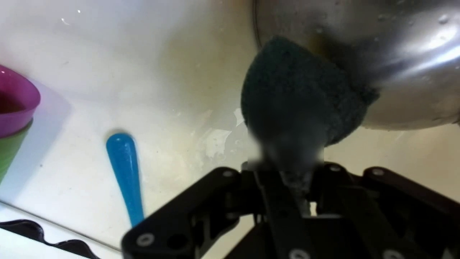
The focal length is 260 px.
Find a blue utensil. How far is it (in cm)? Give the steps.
Position in the image: (126, 172)
Endpoints: (117, 182), (139, 175)
Apparent size = sqrt((139 - 117)**2 + (182 - 175)**2) = 23 px
Actual size ~ 2.0 cm
Distance from the camera = focal length * actual size / apparent size = 260 * 2.0 / 23 = 22.6 cm
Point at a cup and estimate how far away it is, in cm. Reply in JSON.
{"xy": [16, 122], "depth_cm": 15.6}
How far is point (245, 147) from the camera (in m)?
0.254
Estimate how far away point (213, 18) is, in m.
0.210
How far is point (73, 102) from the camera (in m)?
0.206
